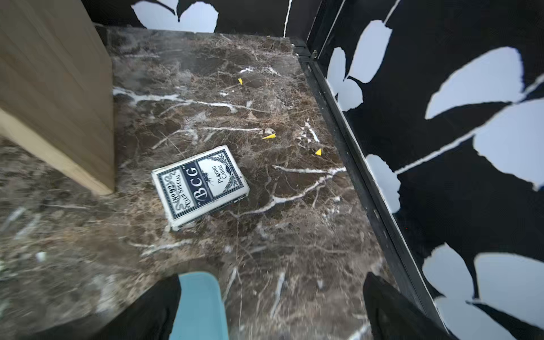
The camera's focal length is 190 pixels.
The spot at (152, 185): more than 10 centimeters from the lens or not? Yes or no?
Yes
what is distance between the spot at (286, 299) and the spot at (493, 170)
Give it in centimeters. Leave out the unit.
26.9
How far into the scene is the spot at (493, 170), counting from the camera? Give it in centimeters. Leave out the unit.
21.5
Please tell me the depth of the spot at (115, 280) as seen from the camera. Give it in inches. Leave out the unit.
7.0
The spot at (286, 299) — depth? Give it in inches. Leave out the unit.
8.0
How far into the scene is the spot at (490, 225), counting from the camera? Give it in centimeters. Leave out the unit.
22.4
